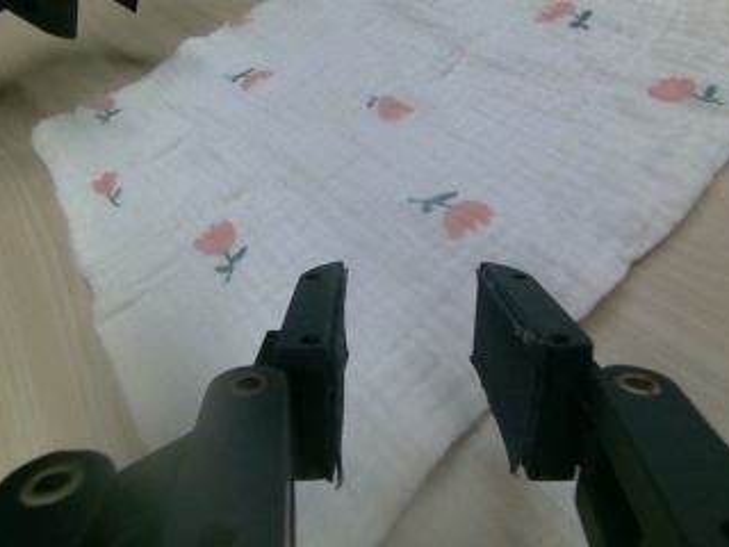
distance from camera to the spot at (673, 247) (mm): 151
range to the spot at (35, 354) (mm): 188
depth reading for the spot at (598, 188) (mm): 170
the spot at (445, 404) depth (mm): 140
